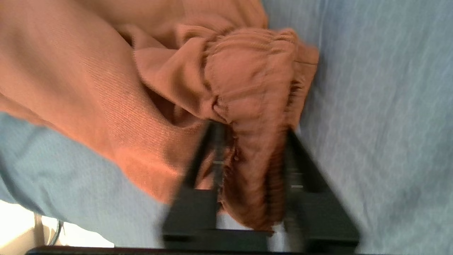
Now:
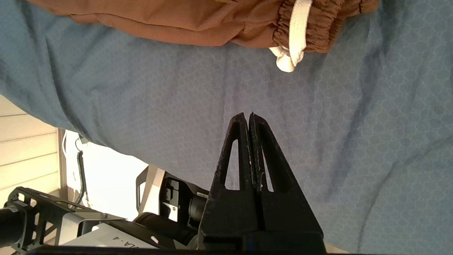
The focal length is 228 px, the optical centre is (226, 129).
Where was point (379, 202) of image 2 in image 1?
out of view
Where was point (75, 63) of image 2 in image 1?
[17, 149]
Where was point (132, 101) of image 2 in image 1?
[80, 191]
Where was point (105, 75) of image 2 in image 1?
[50, 163]
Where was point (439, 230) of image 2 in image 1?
out of view
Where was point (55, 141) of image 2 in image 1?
hidden
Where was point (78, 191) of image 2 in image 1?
[53, 229]
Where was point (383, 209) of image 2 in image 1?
out of view
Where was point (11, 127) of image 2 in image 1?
out of view
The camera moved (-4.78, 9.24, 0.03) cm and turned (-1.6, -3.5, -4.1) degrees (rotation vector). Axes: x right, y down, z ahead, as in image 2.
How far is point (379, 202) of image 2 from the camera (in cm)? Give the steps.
Match in image 1: out of view, so can't triangulate
Depth by eye ≈ 18.8 cm
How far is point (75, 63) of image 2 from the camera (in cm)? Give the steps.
Match in image 1: (17, 149)
Lens distortion: small
With the camera's turn undone = (17, 149) rotated by (1.6, 3.5, 4.1) degrees = (41, 128)
Shift in y = 128 - 63 = 65 px
Pixels from centre = 128 - 129 = -1 px
Depth = (focal length · move down - pixels from centre · move ahead) / shift = (228 · 9.24 - (-1) · 0.03) / 65 = (2106.72 - (-0.03)) / 65 = 2106.75 / 65 = 32.4 cm
